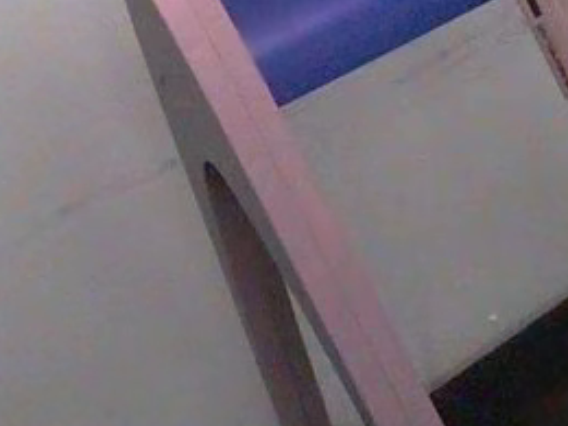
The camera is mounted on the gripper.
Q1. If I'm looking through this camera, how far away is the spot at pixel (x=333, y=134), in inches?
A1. 16.1in from the camera.

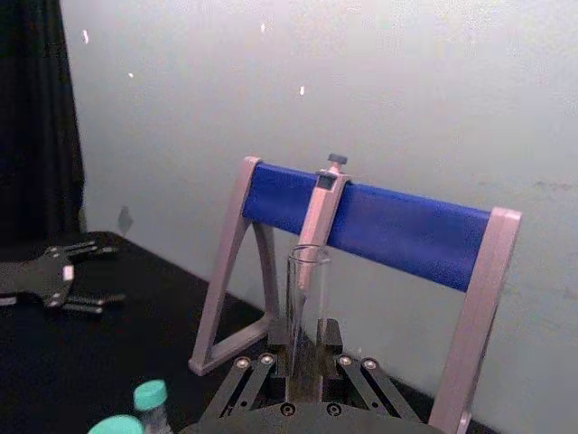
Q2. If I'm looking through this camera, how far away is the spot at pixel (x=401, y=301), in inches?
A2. 17.9in from the camera.

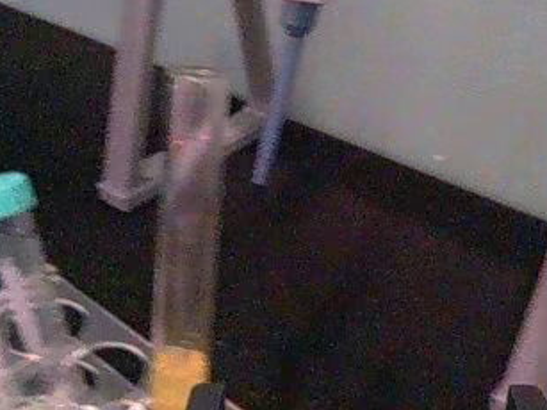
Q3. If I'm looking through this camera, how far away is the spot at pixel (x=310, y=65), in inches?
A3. 21.1in from the camera.

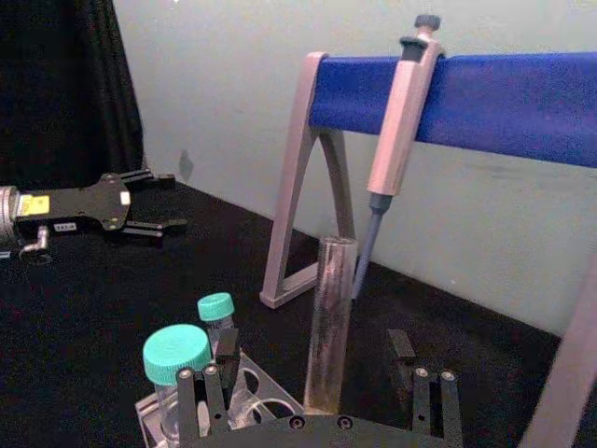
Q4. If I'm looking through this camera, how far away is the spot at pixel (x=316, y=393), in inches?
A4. 7.3in from the camera.

